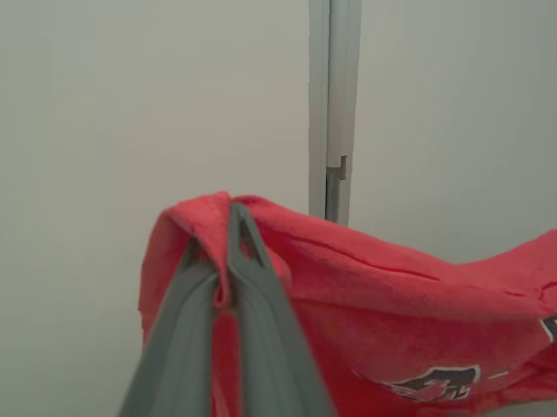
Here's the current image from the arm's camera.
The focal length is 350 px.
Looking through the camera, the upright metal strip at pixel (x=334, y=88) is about 435 mm away.
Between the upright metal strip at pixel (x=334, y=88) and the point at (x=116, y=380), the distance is 476 mm.
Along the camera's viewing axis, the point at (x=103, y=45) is 314 mm out.
